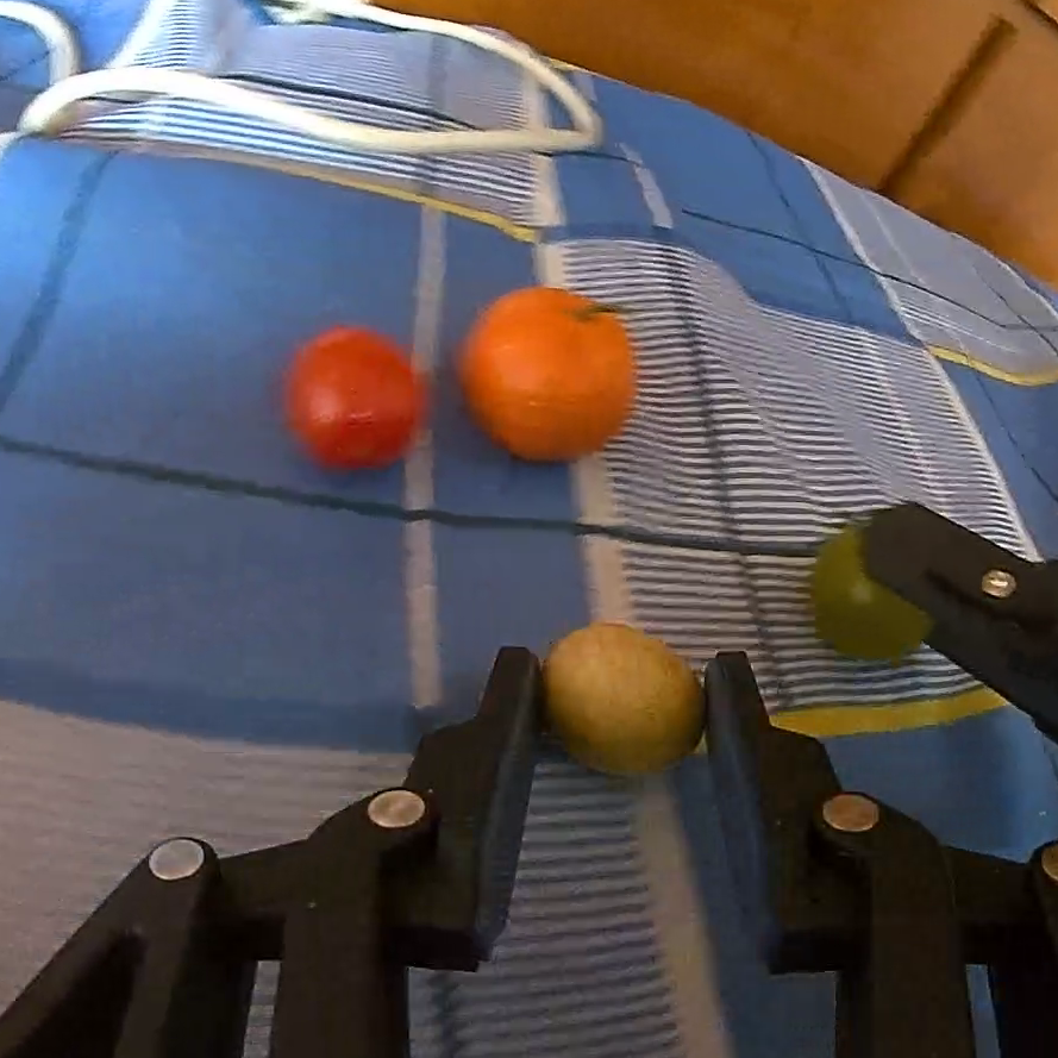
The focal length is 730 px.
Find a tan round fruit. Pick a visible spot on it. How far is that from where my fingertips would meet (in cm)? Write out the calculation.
Where the fingertips would meet: pixel (617, 669), depth ≈ 13.1 cm
Tan round fruit: pixel (621, 699), depth ≈ 10.7 cm
Ahead = object depth − fingertip depth = 10.7 − 13.1 = -2.4 cm
Right of the fingertips ≈ 0.1 cm
Down from the fingertips ≈ -0.1 cm
Straight-line distance = √(ahead² + right² + down²) = √((-2.4)² + 0.1² + (-0.1)²) = 2.4 cm
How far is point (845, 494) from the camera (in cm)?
20.3
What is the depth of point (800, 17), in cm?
33.2
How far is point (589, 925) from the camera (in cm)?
10.5
